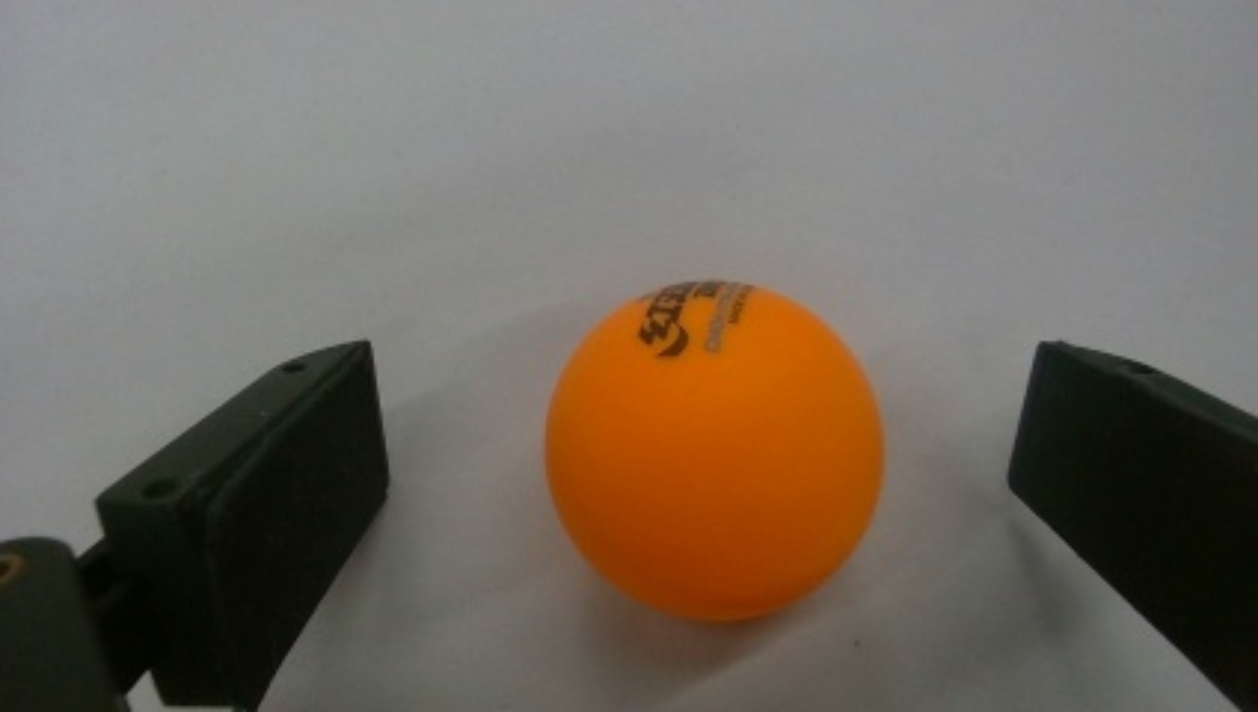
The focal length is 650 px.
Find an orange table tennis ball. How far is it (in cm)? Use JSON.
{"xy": [713, 428], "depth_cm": 6.3}
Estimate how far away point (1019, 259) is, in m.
0.119
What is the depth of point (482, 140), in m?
0.128
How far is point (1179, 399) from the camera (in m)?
0.065
